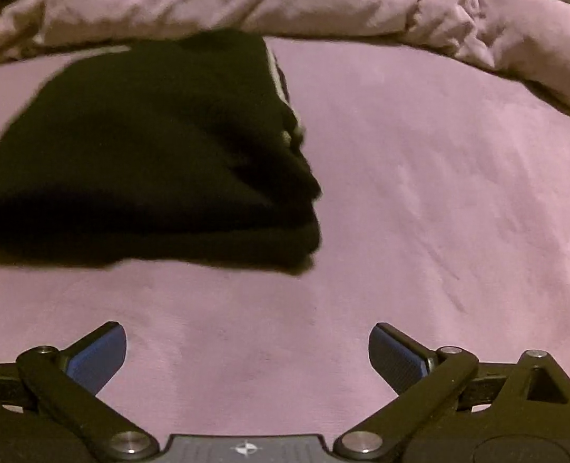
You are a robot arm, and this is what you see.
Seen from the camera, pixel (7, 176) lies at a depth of 23.6 centimetres.
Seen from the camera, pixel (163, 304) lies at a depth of 24.6 centimetres.
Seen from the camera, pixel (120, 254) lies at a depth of 26.6 centimetres.
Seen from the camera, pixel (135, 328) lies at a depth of 23.1 centimetres.
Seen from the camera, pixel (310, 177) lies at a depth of 25.9 centimetres.
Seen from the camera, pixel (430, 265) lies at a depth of 30.1 centimetres.
